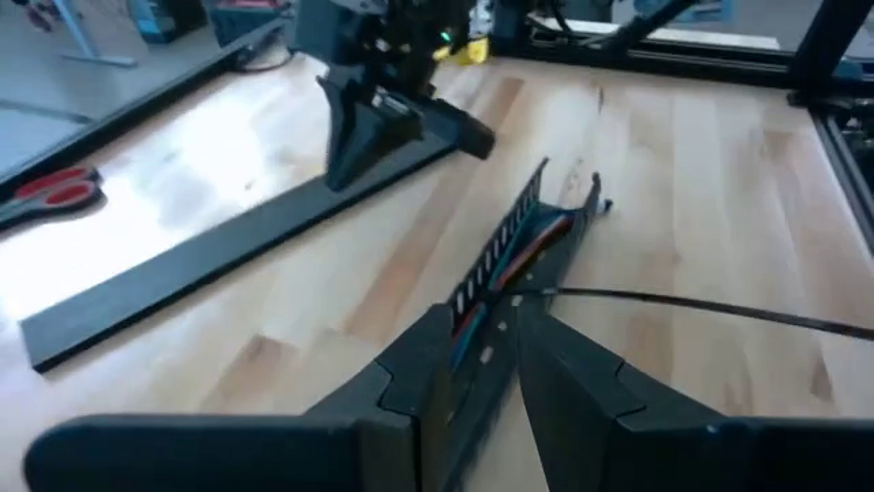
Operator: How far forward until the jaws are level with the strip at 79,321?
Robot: 17.6 cm
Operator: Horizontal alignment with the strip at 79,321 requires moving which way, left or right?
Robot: Left
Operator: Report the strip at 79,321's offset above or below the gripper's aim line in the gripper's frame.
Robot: 9.8 cm down
